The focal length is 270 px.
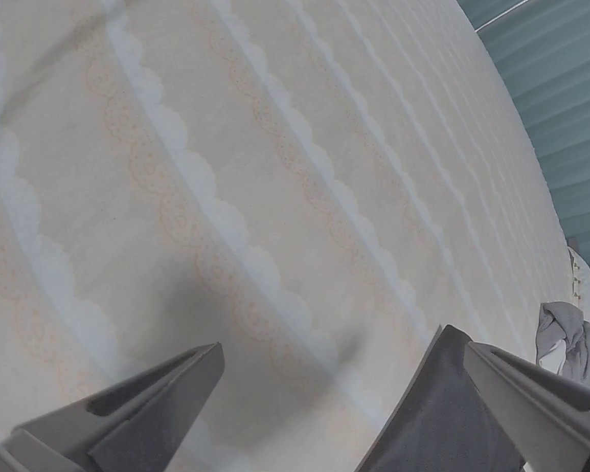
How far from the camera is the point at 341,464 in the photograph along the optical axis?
13.1 cm

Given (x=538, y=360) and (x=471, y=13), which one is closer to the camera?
(x=538, y=360)

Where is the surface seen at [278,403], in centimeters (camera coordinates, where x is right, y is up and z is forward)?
(-1.1, -8.5, 12.4)

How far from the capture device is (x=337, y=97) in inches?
7.55

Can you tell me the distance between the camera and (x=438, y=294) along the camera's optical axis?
0.685ft

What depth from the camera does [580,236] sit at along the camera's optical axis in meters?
1.007

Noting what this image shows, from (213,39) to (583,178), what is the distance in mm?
1732

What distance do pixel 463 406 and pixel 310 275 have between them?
18.5cm

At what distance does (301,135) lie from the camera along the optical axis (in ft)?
0.544

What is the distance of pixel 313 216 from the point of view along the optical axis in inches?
6.25

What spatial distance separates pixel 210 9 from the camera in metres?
0.144

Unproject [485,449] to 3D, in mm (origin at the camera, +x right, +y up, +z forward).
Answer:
(185, -229, 185)

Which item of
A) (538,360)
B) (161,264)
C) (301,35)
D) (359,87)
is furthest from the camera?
(538,360)

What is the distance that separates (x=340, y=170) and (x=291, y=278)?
3.28 inches

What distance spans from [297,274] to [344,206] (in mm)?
59

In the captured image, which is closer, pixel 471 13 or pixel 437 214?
pixel 437 214

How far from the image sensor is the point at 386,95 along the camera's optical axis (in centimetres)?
22.8

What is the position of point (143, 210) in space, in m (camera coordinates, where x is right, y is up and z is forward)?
(-0.068, 0.010, 0.112)

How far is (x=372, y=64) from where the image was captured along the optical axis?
0.747ft

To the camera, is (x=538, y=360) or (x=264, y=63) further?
(x=538, y=360)

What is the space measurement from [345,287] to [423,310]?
3.32 inches

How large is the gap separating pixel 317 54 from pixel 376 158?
10.0 cm

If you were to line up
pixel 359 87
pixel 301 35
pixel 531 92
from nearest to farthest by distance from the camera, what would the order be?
pixel 301 35 < pixel 359 87 < pixel 531 92
